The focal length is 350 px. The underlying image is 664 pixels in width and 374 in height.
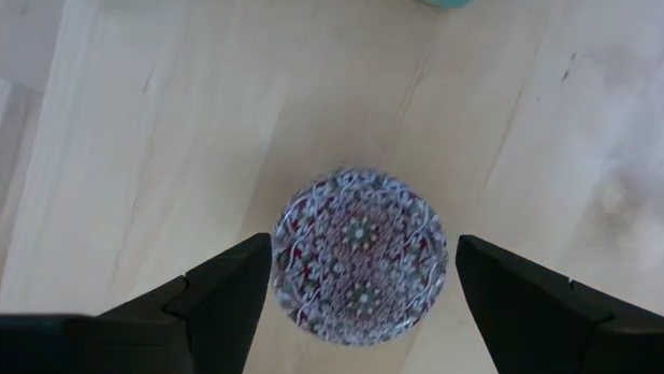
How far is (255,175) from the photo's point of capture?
14.9 centimetres

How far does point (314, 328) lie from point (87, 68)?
0.135 m

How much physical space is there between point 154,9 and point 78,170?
0.242 feet

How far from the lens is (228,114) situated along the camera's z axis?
0.144 m

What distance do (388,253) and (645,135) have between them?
0.133 m

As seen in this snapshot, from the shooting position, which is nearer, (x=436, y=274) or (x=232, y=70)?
(x=436, y=274)

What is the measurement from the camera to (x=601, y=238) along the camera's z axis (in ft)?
0.520

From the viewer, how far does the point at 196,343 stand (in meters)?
0.061

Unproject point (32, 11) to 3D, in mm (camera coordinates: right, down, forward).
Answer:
(-117, -69, 135)

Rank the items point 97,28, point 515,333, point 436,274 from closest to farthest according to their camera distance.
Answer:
point 515,333 → point 436,274 → point 97,28

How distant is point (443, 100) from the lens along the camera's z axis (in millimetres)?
146

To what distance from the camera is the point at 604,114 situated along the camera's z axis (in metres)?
0.149

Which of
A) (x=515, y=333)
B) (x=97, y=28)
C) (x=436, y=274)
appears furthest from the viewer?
(x=97, y=28)

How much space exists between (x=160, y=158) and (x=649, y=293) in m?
0.233

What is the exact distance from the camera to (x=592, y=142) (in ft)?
0.495

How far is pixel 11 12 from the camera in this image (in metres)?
0.135

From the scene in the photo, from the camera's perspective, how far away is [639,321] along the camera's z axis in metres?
0.057

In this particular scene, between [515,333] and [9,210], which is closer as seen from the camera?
[515,333]

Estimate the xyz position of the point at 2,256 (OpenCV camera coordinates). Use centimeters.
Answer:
(-14.4, 3.0, 15.0)

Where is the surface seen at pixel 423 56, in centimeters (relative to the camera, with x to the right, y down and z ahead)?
(3.8, -5.4, 14.3)

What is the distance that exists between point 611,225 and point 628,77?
0.065 metres

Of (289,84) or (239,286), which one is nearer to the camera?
(239,286)

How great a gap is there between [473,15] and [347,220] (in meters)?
0.101
